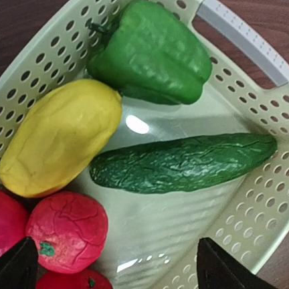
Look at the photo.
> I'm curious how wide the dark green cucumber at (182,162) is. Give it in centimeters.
roughly 4.1 centimeters
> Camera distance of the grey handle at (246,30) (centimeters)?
roughly 11.8 centimeters
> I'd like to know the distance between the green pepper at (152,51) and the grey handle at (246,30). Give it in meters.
roughly 0.065 meters
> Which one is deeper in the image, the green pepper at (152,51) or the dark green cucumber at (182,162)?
the dark green cucumber
